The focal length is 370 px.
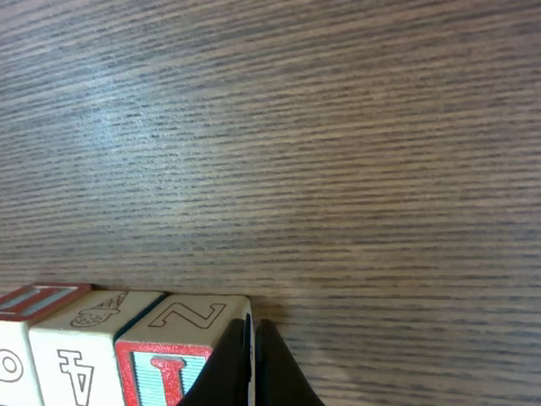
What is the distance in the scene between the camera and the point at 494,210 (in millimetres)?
98

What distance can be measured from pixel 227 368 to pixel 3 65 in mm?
132

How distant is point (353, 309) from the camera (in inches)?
4.37

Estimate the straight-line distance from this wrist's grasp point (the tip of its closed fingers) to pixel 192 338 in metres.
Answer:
0.015

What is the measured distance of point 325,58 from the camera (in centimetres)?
10.1

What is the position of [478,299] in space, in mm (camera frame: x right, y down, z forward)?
(57, 26, 103)

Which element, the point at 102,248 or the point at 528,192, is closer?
the point at 528,192

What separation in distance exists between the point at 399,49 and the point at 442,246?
5.4 centimetres

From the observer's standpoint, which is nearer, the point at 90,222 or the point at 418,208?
the point at 418,208

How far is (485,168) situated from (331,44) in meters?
0.052

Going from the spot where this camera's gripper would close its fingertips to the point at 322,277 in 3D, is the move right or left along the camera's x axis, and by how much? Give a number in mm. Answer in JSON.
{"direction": "right", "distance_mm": 21}

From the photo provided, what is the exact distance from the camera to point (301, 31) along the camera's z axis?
0.331 feet

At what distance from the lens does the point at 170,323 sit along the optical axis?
101 mm

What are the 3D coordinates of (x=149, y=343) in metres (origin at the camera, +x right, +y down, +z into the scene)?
(-0.031, 0.036, 0.091)

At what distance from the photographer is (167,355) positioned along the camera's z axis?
91mm

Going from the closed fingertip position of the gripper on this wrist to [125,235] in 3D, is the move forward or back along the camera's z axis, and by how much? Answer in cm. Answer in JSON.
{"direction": "forward", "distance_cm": 3.0}

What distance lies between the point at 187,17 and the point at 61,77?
50 millimetres

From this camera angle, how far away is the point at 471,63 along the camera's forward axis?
0.093 m

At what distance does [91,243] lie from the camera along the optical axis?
129mm

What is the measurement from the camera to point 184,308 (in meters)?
0.111

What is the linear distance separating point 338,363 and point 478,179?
0.222 ft

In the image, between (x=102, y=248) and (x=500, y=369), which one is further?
(x=102, y=248)

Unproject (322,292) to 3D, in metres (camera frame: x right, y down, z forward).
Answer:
(0.016, 0.027, 0.112)

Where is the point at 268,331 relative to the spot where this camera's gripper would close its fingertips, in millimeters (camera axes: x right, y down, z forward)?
(5, -6, -12)

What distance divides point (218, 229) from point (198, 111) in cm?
3.7
